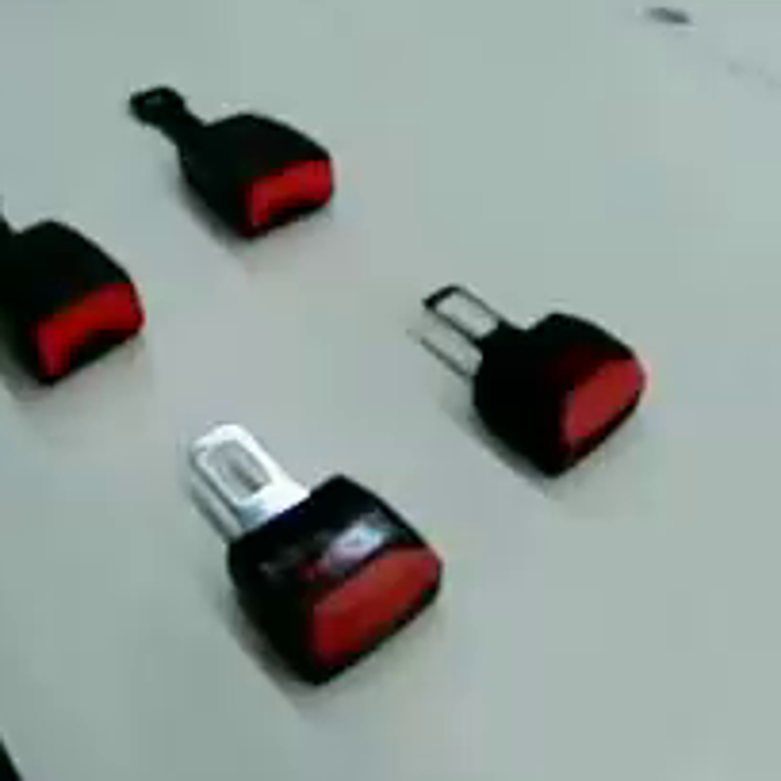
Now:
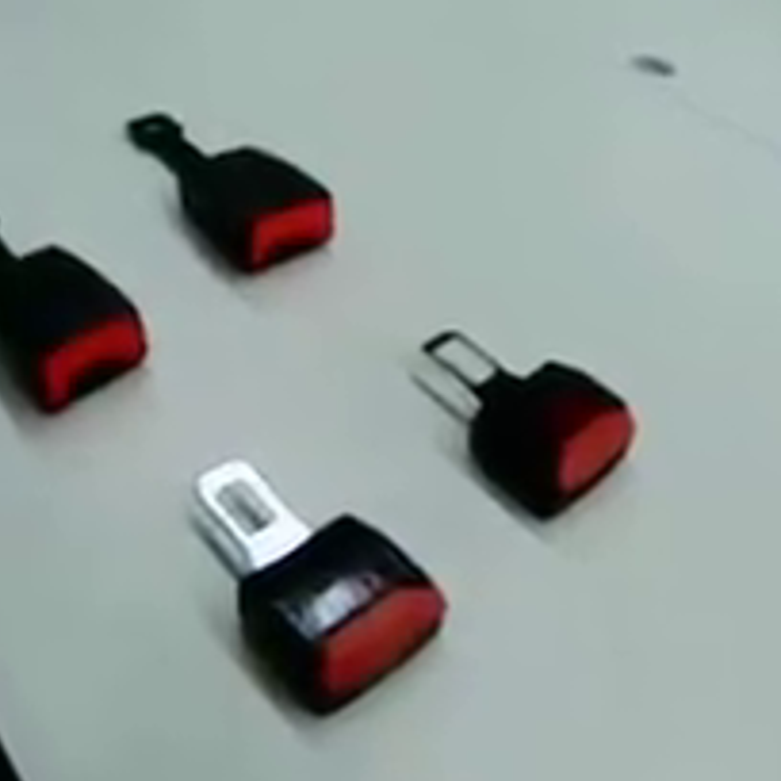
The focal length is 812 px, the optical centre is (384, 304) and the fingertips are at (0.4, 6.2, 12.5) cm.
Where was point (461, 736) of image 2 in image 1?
[461, 705]
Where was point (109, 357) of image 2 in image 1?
[104, 327]
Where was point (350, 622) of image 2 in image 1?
[341, 585]
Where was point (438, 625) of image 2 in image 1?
[435, 588]
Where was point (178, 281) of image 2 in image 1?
[178, 249]
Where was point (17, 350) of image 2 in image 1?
[14, 324]
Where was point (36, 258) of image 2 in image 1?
[34, 233]
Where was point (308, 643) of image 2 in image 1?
[298, 608]
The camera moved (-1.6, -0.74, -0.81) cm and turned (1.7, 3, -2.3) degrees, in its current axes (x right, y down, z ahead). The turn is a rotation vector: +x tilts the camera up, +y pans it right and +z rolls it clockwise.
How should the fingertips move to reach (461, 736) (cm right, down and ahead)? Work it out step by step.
In image 1: (461, 705)
Lens distortion: large, but it mostly cancels out here
With the camera's turn undone = (461, 705) rotated by (-1.7, -3, 2.3) degrees = (402, 736)
Parallax in x = 402 - 461 = -59 px
Pixels from centre = 402 - 384 = 18 px
Depth = (focal length · move right - pixels from centre · move ahead) / parallax = (812 · (-1.6) - 18 · (-0.81)) / (-59) = (-1299.2 - (-14.58)) / (-59) = -1284.62 / (-59) = 21.8 cm
Right of the camera ≈ 2.3 cm
Down from the camera ≈ 12.9 cm
Offset = (right, down, depth) - fingertips = (2.3, 12.9, 21.8) - (0.4, 6.2, 12.5) = (1.9, 6.7, 9.3) cm
Is that point where the fingertips would close? no
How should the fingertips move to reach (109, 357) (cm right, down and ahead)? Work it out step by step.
In image 1: (104, 327)
Lens distortion: small
With the camera's turn undone = (104, 327) rotated by (-1.7, -3, 2.3) degrees = (54, 339)
Parallax in x = 54 - 109 = -55 px
Pixels from centre = 54 - 384 = -330 px
Depth = (focal length · move right - pixels from centre · move ahead) / parallax = (812 · (-1.6) - (-330) · (-0.81)) / (-55) = (-1299.2 - 267.3) / (-55) = -1566.5 / (-55) = 28.5 cm
Right of the camera ≈ -10.1 cm
Down from the camera ≈ 1.9 cm
Offset = (right, down, depth) - fingertips = (-10.1, 1.9, 28.5) - (0.4, 6.2, 12.5) = (-10.5, -4.3, 16.0) cm
Is that point where the fingertips would close? no
